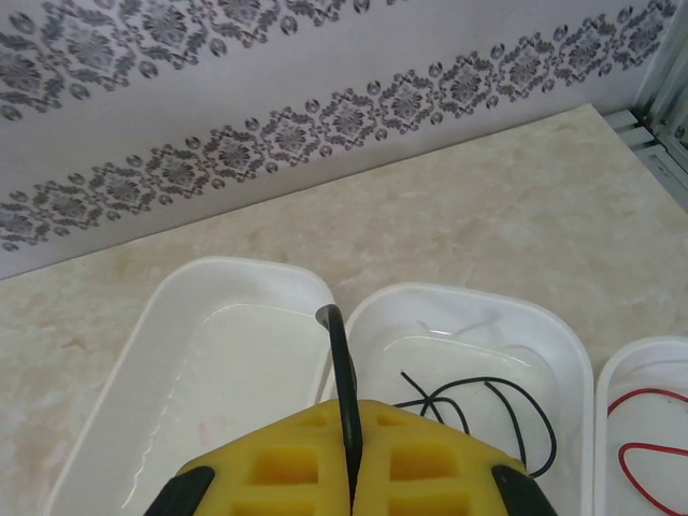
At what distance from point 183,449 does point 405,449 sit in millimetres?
330

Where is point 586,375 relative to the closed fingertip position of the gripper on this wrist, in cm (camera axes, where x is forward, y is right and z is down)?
(16.6, 14.9, 3.5)

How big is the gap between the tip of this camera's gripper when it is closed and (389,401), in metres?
0.254

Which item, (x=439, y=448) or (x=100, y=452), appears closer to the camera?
(x=439, y=448)

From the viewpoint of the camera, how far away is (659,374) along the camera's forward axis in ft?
0.953

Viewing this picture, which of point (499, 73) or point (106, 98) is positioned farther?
point (499, 73)

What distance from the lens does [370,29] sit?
34.9 cm

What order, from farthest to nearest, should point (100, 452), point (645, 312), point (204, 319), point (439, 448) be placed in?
point (204, 319) → point (645, 312) → point (100, 452) → point (439, 448)

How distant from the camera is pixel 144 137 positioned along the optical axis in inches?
15.13

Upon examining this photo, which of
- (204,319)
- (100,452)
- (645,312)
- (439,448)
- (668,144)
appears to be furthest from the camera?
(668,144)

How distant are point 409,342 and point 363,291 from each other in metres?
0.067

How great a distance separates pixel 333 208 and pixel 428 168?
11.1 centimetres

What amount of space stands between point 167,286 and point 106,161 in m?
0.142

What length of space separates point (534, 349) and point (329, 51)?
0.293 meters

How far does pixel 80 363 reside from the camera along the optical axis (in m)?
0.409

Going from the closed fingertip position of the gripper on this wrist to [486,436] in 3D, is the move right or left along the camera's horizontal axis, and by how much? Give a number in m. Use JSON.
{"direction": "right", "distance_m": 0.104}

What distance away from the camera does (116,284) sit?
1.486ft

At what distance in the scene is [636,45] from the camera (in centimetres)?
41.5

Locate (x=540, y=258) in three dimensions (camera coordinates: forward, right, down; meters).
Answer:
(0.378, 0.176, -0.004)

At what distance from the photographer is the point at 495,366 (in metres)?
0.332

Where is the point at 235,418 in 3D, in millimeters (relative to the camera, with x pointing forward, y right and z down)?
(349, -90, 129)

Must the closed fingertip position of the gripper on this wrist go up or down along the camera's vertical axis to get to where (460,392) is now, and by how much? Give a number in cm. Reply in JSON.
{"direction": "down", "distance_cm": 6.6}

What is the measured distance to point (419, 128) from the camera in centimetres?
44.2

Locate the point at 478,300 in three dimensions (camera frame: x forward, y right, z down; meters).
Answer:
(0.303, 0.097, 0.027)

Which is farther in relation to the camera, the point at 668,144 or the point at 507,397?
the point at 668,144

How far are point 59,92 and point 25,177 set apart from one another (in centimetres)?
10.6

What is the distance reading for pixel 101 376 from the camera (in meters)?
0.397
